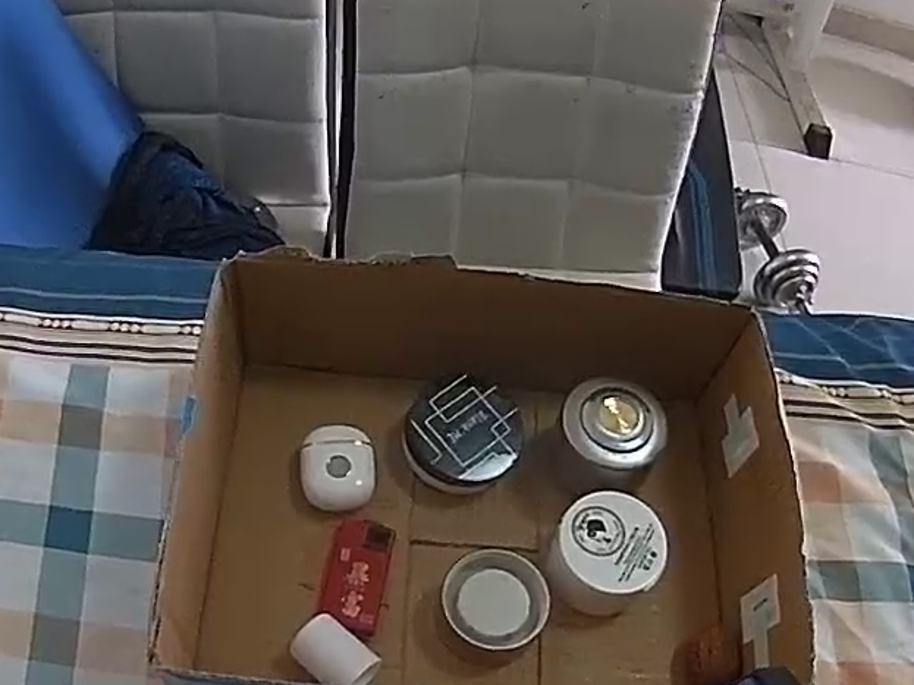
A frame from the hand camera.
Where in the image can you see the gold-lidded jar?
(615, 423)
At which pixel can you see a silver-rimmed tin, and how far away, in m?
(495, 596), 0.519 m
